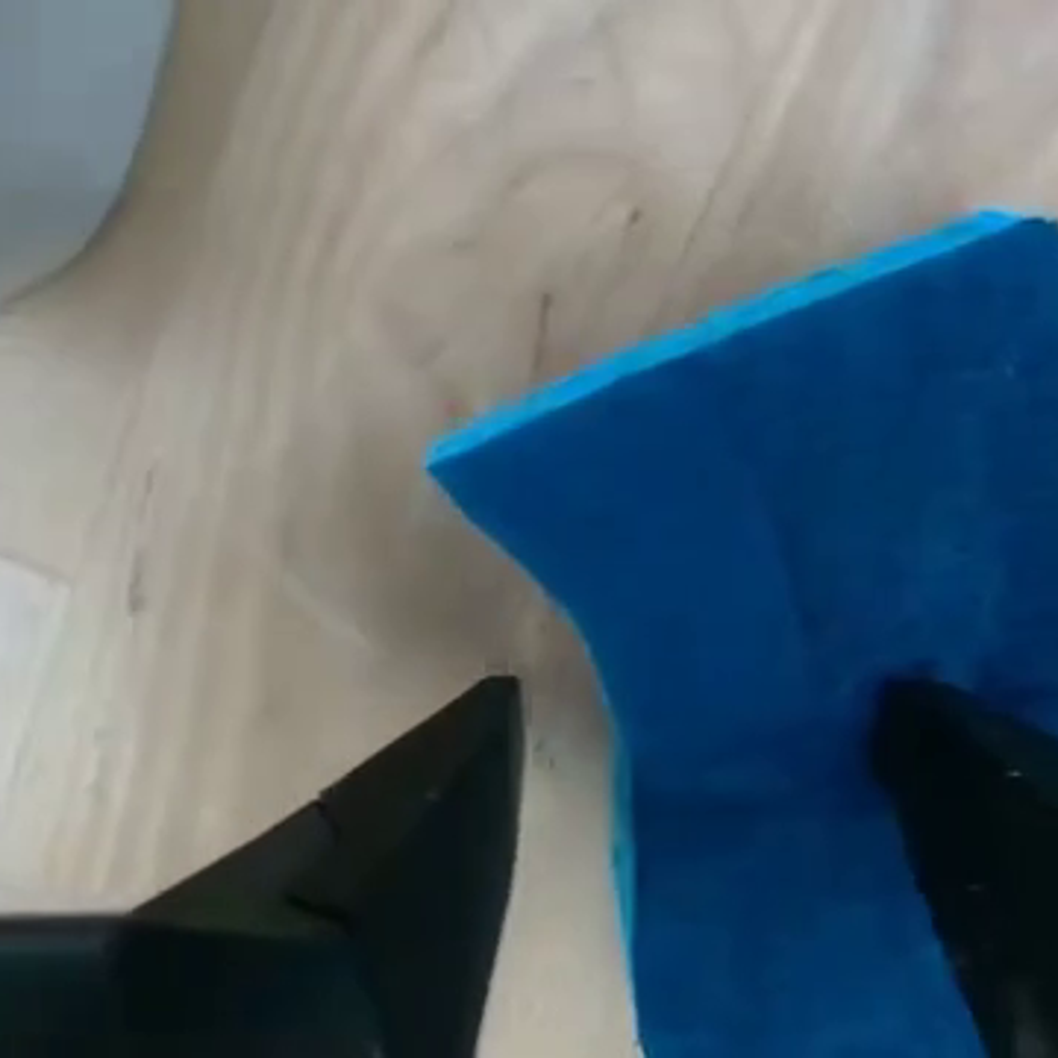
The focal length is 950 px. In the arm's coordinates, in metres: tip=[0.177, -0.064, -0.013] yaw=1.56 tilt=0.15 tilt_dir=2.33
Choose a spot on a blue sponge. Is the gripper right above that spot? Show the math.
Blue sponge: pixel (856, 589)
Going straight down, the gripper lands at: (698, 706)
Offset right in the picture ≈ 0.016 m
Offset up in the picture ≈ 0.015 m
Picture right, in the arm's axes = (cos(yaw), sin(yaw)) = (cos(1.56), sin(1.56)) = (0.011, 1.000)
Picture up, in the arm's axes = (-sin(yaw), cos(yaw)) = (-1.000, 0.011)
Move = offset right × picture right + offset up × picture up = 0.016 × (0.011, 1.000) + 0.015 × (-1.000, 0.011) = (-0.015, 0.016) m
Goal = tip + move = (0.177, -0.064) + (-0.015, 0.016) = (0.162, -0.048) m
Distance to move = √((-0.015)² + 0.016²) = 0.022 m
Lined up (within 0.02 m)? 0.022 ≥ 0.02, so no
